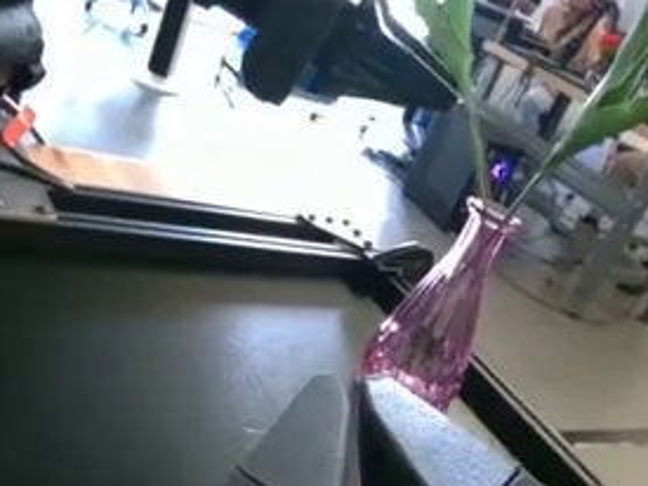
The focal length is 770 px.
| the surface at (5, 423) depth value | 1.2 feet |
| the surface at (371, 166) distance to camera | 12.7 feet |
| deeper of the surface at (359, 168) and the surface at (557, 381) | the surface at (359, 168) |
| the surface at (62, 114) vs the surface at (590, 48) nearer | the surface at (62, 114) |
| straight-line distance the surface at (557, 381) to the surface at (590, 48) | 6.0 feet |
| the surface at (481, 22) z distance from camera | 12.4 feet |
